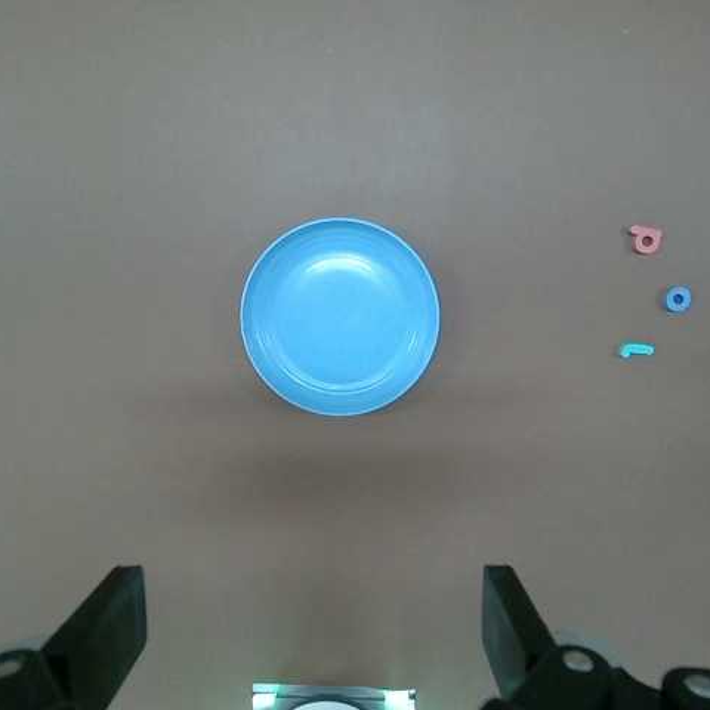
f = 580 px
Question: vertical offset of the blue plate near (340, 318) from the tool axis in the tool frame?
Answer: 0.068 m up

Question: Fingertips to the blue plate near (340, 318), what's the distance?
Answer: 0.437 m

